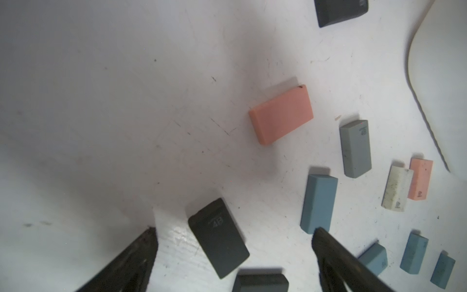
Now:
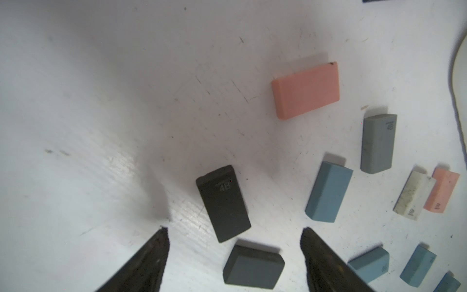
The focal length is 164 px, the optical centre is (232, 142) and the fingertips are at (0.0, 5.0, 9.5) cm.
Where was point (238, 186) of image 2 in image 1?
[231, 216]
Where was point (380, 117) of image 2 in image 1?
[353, 125]
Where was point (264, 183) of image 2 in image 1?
[256, 207]
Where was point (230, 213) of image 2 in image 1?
[227, 246]
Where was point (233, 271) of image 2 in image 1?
out of view
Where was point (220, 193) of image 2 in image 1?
[213, 229]
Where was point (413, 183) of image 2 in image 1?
[394, 177]
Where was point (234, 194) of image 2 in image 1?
[228, 226]
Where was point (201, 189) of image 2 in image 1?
[194, 229]
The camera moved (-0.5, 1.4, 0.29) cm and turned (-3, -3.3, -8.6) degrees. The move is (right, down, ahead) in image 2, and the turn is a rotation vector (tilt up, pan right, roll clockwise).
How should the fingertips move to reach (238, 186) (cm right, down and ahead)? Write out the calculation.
Same point in image 1: (231, 216)
Lens distortion: small
Corrected for the turn = (231, 216) rotated by (3, 3.3, 8.6) degrees = (230, 206)
Shift in y = 206 - 186 = 20 px
Pixels from centre = 206 - 142 = 64 px
Depth = (focal length × move down - pixels from centre × move ahead) / shift = (164 × 1.4 - 64 × 0.29) / 20 = (229.6 - 18.56) / 20 = 211.04 / 20 = 10.6 cm
Right of the camera ≈ 0.4 cm
Down from the camera ≈ 2.6 cm
From the fingertips = (right, down, depth) - fingertips = (0.4, 2.6, 10.6) - (0.0, 5.0, 9.5) = (0.4, -2.4, 1.1) cm
Between the fingers? no
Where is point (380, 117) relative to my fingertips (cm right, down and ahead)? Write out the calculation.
Same point in image 1: (353, 125)
Lens distortion: small
Corrected for the turn = (353, 125) rotated by (3, 3.3, 8.6) degrees = (371, 135)
Shift in y = 135 - 117 = 18 px
Pixels from centre = 135 - 142 = -7 px
Depth = (focal length × move down - pixels from centre × move ahead) / shift = (164 × 1.4 - (-7) × 0.29) / 18 = (229.6 - (-2.03)) / 18 = 231.63 / 18 = 12.9 cm
Right of the camera = (x - centre x) × depth / focal length = (380 - 232) × 12.9 / 164 = 11.6 cm
Down from the camera = (y - centre y) × depth / focal length = (117 - 142) × 12.9 / 164 = -2.0 cm
From the fingertips = (right, down, depth) - fingertips = (11.6, -2.0, 12.9) - (0.0, 5.0, 9.5) = (11.6, -7.0, 3.4) cm
Between the fingers? no
